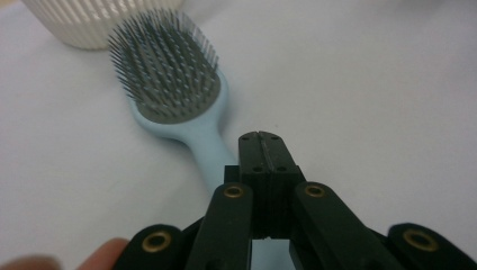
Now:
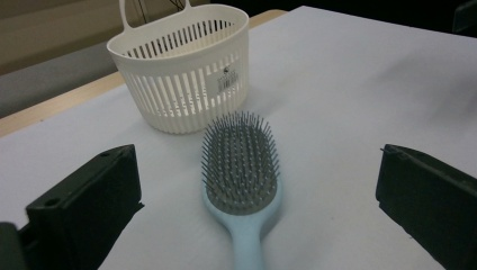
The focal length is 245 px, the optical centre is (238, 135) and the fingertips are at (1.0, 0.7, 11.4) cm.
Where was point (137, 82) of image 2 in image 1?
out of view
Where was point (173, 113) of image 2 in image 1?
[80, 19]
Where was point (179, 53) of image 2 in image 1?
out of view
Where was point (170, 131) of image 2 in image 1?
[86, 46]
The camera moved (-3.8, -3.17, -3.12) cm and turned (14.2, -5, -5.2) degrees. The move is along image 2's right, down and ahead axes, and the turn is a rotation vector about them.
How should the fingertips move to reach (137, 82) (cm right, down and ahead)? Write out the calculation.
Same point in image 1: out of view, so can't triangulate
Estimated depth ≈ 24.4 cm
Right of the camera = (x - centre x) * depth / focal length = (137 - 238) * 24.4 / 245 = -10.1 cm
Down from the camera = (y - centre y) * depth / focal length = (82 - 135) * 24.4 / 245 = -5.3 cm
From the fingertips = (right, down, depth) - fingertips = (-10.1, -5.3, 24.4) - (1.0, 0.7, 11.4) = (-11.1, -6.0, 13.0) cm
Would closing now pinch that exact spot? no
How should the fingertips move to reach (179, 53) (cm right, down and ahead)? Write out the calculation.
Same point in image 1: out of view, so can't triangulate
Estimated depth ≈ 33.0 cm
Right of the camera = (x - centre x) * depth / focal length = (179 - 238) * 33.0 / 245 = -7.9 cm
Down from the camera = (y - centre y) * depth / focal length = (53 - 135) * 33.0 / 245 = -11.0 cm
From the fingertips = (right, down, depth) - fingertips = (-7.9, -11.0, 33.0) - (1.0, 0.7, 11.4) = (-8.9, -11.7, 21.6) cm
Would closing now pinch that exact spot? no
